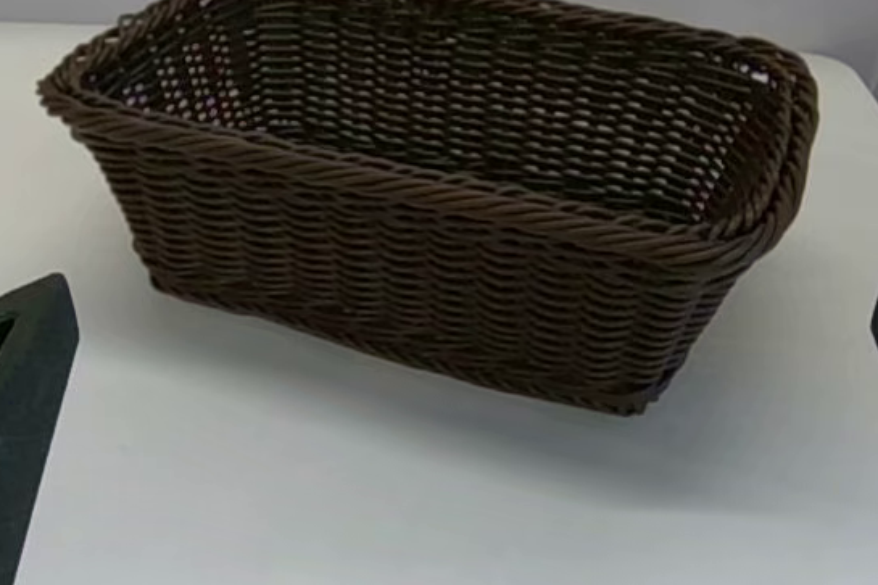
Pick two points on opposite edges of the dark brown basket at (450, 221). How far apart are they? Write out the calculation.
True span ~ 26.4 cm
Edges: (43, 95), (772, 244)
Apparent span = sqrt((772 - 43)**2 + (244 - 95)**2) = 744 px
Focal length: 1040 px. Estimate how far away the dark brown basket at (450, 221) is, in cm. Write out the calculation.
Depth = focal length * true span / apparent span = 1040 * 26.4 / 744 = 36.9 cm
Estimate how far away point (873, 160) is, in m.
0.548
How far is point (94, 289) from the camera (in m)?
0.449
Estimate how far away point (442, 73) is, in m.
0.499
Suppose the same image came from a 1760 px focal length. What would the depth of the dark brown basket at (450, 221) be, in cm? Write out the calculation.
Depth = focal length * true span / apparent span = 1760 * 26.4 / 744 = 62.5 cm
